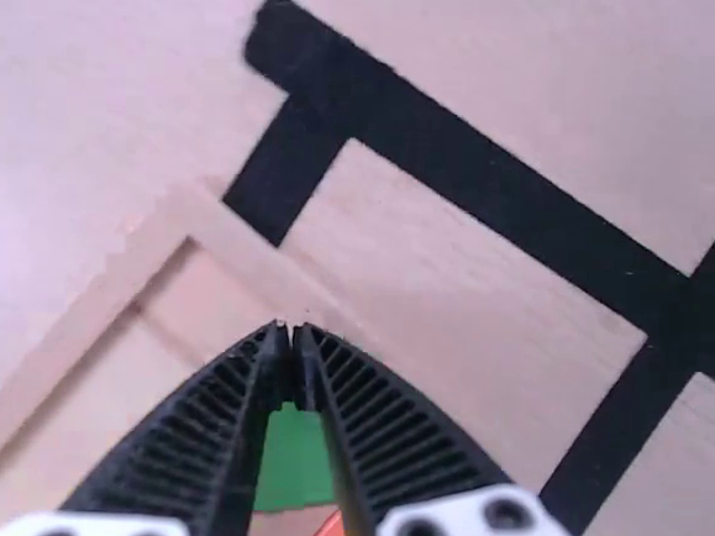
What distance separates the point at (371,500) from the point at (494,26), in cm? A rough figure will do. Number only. 12
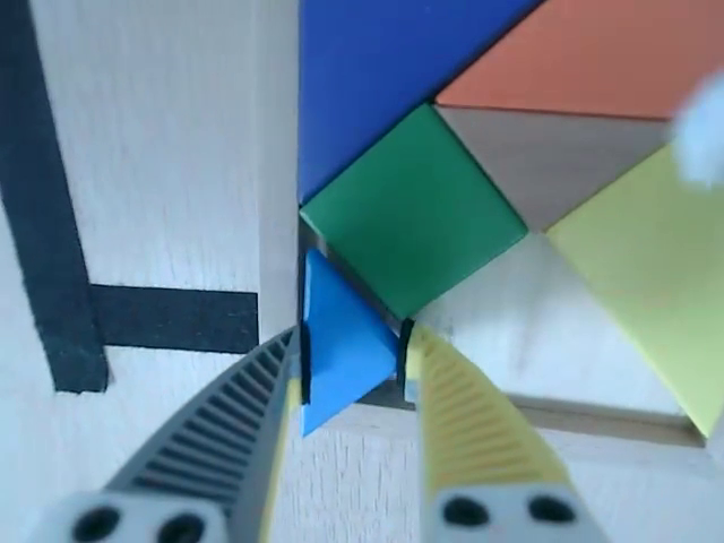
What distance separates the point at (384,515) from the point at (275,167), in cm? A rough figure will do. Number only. 11
